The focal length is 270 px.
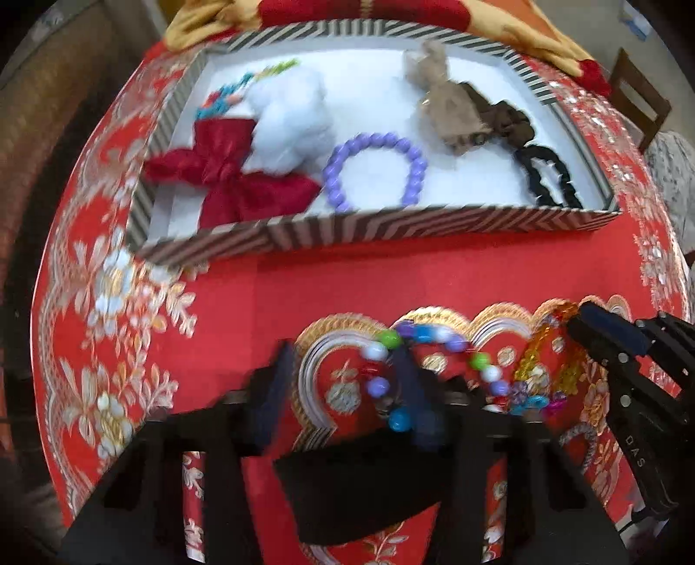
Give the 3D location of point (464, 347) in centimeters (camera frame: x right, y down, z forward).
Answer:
(6.1, 3.1, 12.2)

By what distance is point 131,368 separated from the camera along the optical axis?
123 mm

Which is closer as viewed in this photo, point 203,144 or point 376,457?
point 376,457

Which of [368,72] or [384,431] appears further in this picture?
[368,72]

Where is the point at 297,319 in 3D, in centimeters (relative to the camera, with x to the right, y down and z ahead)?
(-2.3, 1.7, 13.1)

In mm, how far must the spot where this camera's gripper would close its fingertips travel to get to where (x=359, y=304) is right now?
27

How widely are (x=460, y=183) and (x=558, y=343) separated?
121 millimetres

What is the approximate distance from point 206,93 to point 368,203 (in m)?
0.194

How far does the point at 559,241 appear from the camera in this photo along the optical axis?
5.63 inches

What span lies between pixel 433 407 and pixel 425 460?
3.9cm

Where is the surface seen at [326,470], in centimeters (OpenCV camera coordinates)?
(-0.7, 7.5, 9.1)

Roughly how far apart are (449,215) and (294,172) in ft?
0.277

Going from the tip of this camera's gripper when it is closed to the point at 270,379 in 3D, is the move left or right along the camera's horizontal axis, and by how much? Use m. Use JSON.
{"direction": "left", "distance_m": 0.026}

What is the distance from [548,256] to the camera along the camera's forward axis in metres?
0.140

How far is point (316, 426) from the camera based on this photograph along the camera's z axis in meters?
0.118

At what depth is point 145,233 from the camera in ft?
0.384

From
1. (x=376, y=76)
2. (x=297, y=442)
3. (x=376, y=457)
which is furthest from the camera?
(x=376, y=76)

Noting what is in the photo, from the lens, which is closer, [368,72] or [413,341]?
[413,341]

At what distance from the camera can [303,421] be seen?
0.119 meters

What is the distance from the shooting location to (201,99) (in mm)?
170

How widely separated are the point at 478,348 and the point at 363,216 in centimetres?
9.0

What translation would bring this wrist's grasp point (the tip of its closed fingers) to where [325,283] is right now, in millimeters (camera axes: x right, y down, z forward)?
(-9, -36, 5)

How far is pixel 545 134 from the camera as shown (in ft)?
0.556

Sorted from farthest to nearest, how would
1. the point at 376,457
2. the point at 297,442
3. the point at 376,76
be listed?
the point at 376,76 → the point at 297,442 → the point at 376,457

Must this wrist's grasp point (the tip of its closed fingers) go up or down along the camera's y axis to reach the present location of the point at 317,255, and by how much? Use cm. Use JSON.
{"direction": "up", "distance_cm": 5.0}

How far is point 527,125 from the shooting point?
14.2cm

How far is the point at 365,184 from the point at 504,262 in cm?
9.5
